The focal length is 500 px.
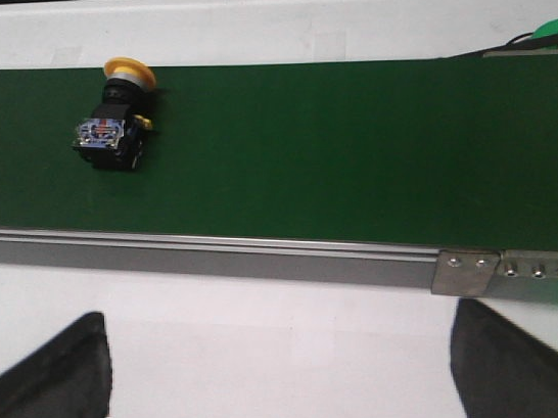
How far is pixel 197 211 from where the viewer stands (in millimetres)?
331

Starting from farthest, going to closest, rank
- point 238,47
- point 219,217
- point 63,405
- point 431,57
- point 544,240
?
1. point 238,47
2. point 431,57
3. point 219,217
4. point 544,240
5. point 63,405

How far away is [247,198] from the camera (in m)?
0.330

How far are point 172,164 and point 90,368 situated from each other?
263 mm

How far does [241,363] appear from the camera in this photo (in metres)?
0.349

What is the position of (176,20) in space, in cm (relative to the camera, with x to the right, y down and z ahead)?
(-10.9, -20.0, 53.7)

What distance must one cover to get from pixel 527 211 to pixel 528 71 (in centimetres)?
10.9

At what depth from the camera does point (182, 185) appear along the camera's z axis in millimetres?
343

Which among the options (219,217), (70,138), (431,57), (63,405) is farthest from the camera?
(431,57)

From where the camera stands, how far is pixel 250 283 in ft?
1.237

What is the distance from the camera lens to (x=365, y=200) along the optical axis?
316 mm

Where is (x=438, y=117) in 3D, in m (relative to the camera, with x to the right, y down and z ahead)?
(0.107, -0.061, 0.337)

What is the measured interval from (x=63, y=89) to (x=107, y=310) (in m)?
0.179

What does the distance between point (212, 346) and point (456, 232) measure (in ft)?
0.601

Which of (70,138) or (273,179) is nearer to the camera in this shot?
(273,179)

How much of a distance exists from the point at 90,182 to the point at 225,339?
0.146 metres

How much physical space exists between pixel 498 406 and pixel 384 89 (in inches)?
11.40

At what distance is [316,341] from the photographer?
34.9 cm

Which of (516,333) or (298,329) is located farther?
(298,329)

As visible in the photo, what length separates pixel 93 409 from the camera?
0.102 m

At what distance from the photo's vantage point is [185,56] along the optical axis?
50.7 centimetres

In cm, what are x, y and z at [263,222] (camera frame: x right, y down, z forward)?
(-1.0, 0.8, 31.9)
